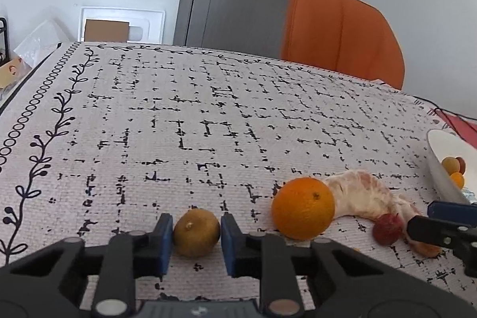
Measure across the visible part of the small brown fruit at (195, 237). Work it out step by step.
Physical size ≈ 2.6 cm
Edge pixels: (194, 258), (198, 208)
Apparent size = √((198 − 194)² + (258 − 208)²) = 50 px
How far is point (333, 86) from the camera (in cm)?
42.4
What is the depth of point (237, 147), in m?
0.244
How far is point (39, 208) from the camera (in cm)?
16.1
